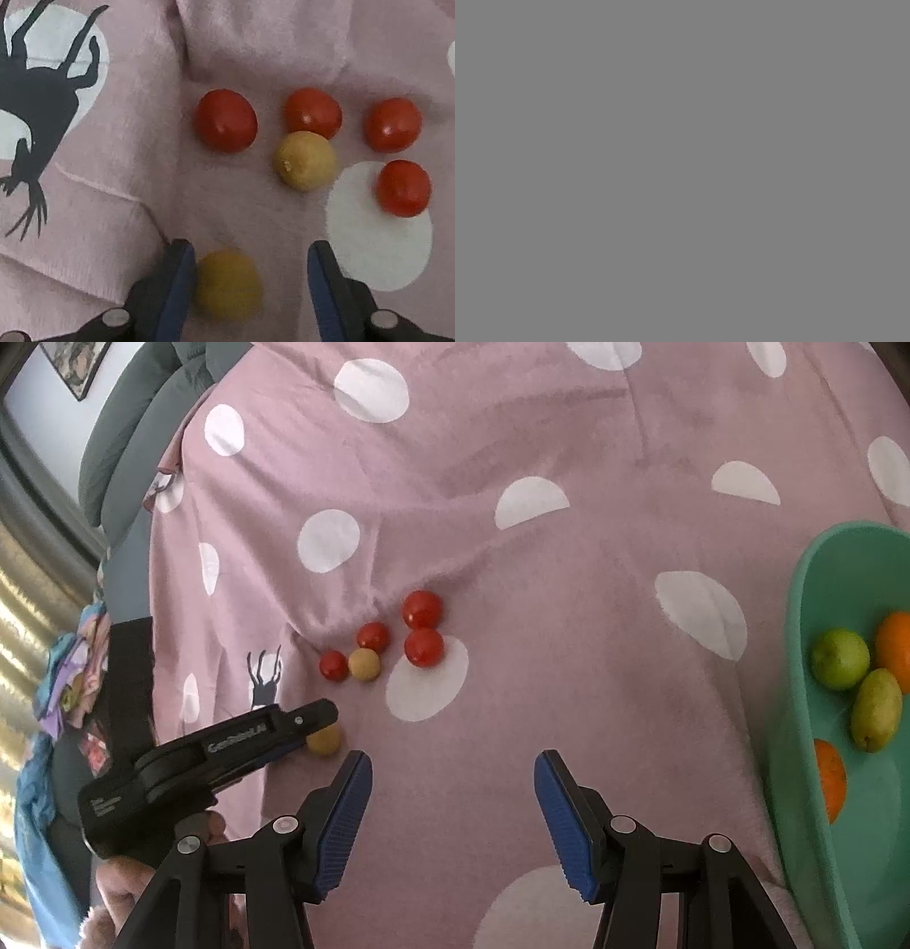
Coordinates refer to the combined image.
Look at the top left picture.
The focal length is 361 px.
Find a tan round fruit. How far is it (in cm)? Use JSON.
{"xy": [305, 160], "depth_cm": 15.5}
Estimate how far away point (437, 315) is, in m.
0.16
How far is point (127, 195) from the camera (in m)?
0.11
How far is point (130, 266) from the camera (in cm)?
10.3
